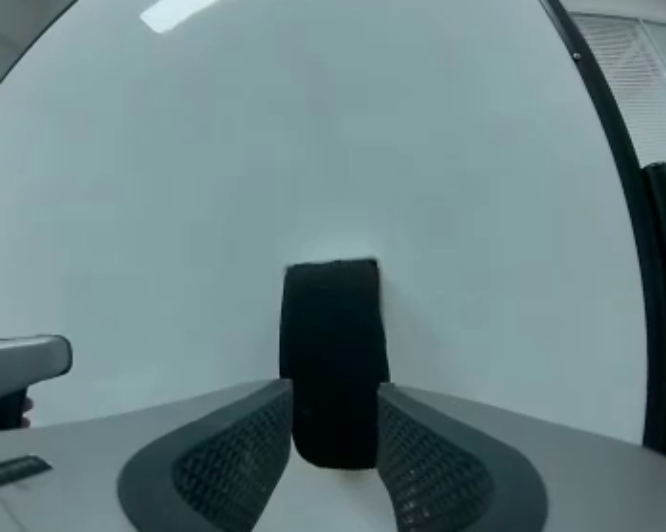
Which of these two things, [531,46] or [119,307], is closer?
[531,46]

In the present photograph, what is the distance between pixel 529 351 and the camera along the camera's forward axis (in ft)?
0.483

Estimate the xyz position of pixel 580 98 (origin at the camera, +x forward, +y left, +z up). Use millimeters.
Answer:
(136, -165, 107)

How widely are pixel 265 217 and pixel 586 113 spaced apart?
0.745 ft

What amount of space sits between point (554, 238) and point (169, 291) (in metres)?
0.264

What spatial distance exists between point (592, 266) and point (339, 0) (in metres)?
0.268

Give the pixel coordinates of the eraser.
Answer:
(333, 322)

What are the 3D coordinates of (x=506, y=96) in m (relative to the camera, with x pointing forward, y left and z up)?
(0.150, -0.112, 0.107)

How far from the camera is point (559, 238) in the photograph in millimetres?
143

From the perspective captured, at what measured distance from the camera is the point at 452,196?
0.159 metres

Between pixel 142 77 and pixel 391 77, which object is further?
pixel 142 77

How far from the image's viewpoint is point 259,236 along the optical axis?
18.9cm

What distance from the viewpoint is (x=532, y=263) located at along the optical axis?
0.148 metres

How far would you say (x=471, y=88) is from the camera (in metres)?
0.156

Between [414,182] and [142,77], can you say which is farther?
[142,77]

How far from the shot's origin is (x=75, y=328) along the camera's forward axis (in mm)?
238

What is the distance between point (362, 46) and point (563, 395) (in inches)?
10.54

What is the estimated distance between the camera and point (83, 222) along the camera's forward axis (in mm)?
239
